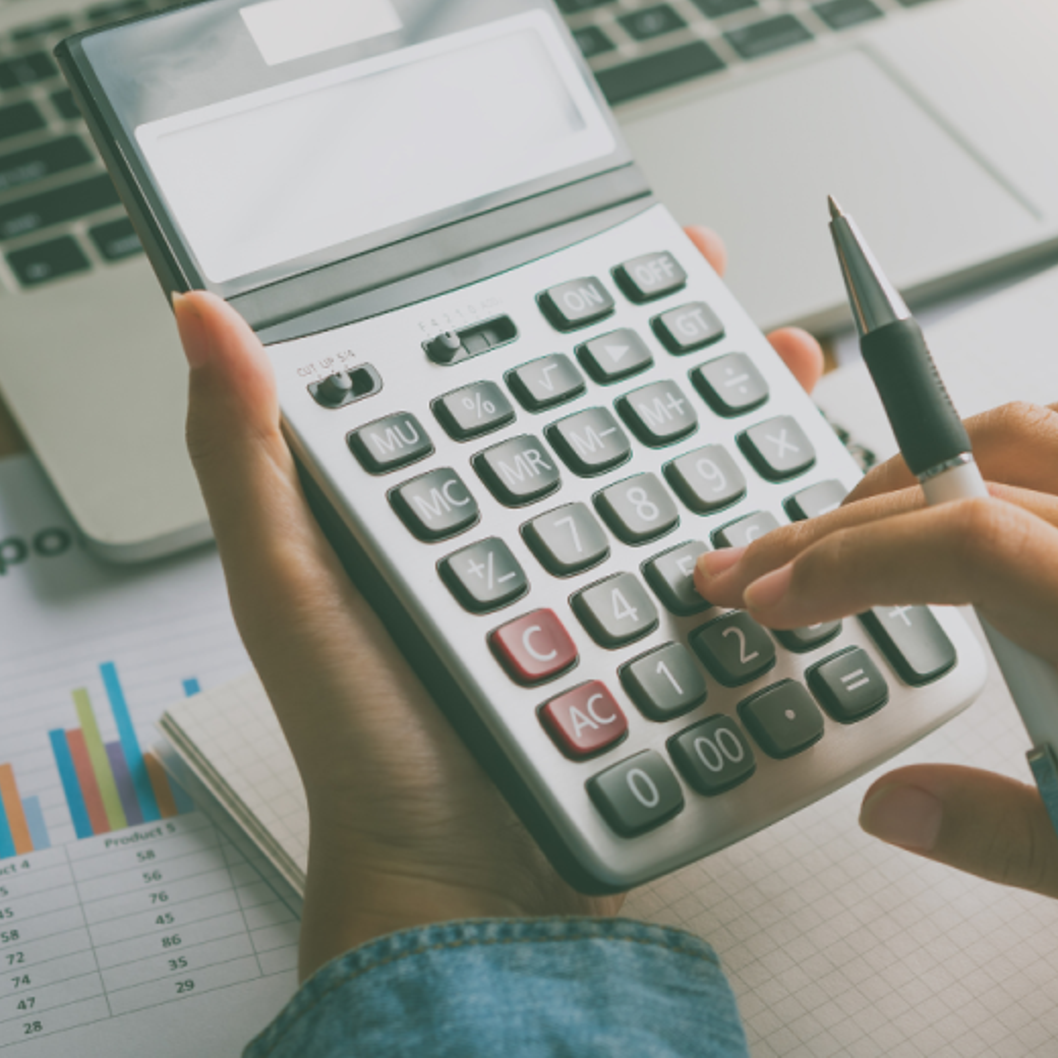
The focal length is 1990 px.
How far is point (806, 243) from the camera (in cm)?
44.1
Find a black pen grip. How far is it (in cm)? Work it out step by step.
Location: (912, 395)
Endpoints: (884, 326), (943, 462)
Size in pixels = sqrt((943 - 884)**2 + (462 - 326)**2) = 148 px
Actual size ~ 2.4 cm
Distance from the camera = focal length * actual size / size in pixels = 1990 * 2.4 / 148 = 32.3 cm
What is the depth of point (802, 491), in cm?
35.9
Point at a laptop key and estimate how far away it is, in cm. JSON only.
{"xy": [49, 208], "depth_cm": 44.5}
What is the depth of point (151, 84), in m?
0.355
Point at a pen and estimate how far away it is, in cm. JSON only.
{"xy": [1022, 672], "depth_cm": 30.4}
